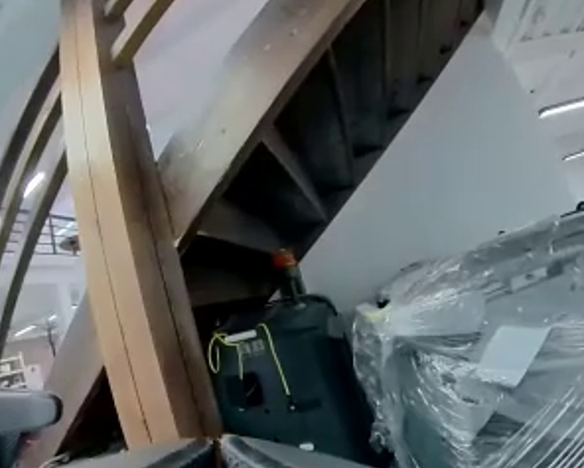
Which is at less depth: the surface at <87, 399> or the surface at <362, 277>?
The surface at <87, 399>.
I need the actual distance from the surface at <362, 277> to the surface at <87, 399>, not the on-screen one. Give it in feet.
5.0 ft.
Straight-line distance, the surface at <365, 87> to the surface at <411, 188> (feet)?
2.7 ft.
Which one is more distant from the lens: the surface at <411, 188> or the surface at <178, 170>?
The surface at <411, 188>.
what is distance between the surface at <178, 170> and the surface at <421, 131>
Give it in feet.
5.4 ft.
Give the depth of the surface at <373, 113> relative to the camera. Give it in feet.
4.6 ft.
